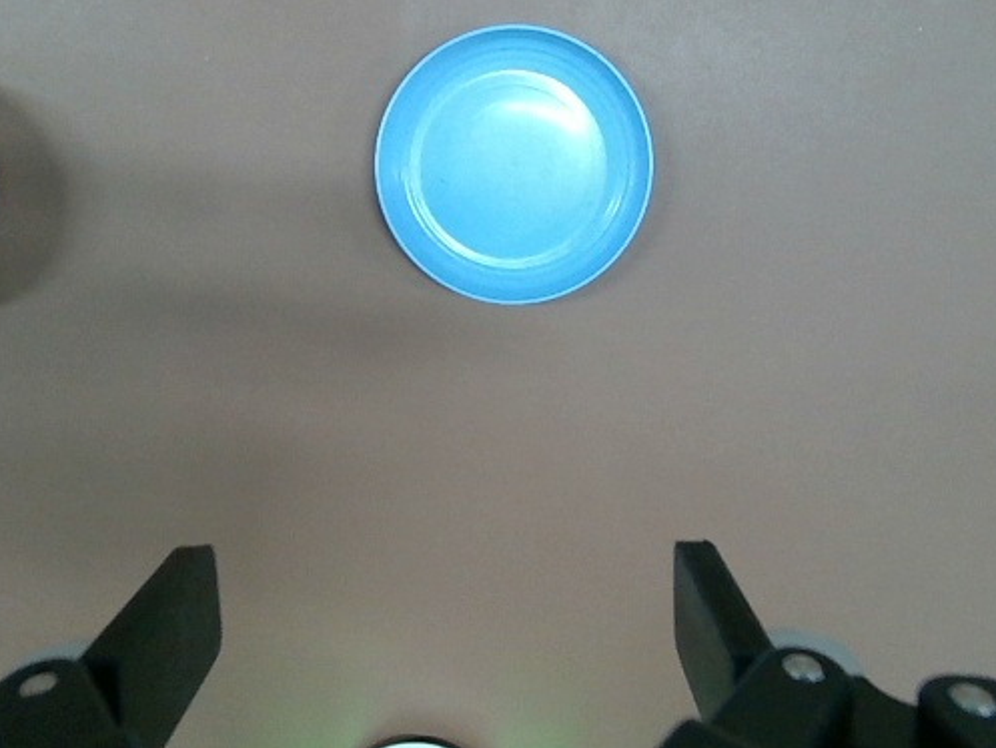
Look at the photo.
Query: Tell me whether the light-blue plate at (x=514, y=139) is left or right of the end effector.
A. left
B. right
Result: B
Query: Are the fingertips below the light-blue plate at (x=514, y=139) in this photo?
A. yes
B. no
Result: A
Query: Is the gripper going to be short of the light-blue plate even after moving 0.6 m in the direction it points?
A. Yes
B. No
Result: B
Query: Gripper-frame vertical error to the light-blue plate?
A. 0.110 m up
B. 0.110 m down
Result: A
